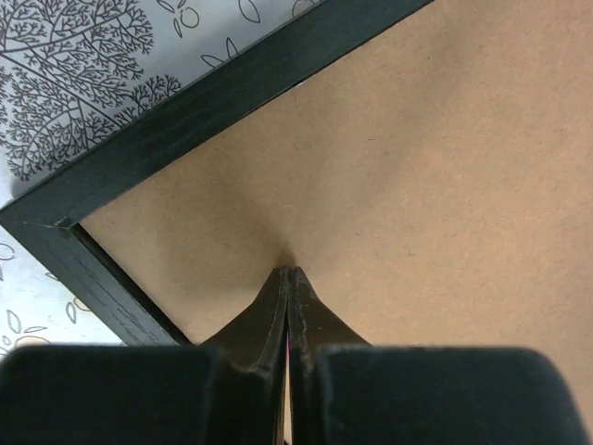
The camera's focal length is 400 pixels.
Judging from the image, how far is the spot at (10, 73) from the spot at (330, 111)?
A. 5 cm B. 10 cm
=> B.
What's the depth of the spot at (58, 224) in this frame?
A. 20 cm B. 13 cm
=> B.
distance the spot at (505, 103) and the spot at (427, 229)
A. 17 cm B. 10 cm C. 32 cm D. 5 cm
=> D.
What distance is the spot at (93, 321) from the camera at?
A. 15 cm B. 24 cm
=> A.
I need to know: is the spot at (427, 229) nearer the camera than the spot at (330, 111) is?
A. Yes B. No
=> B.
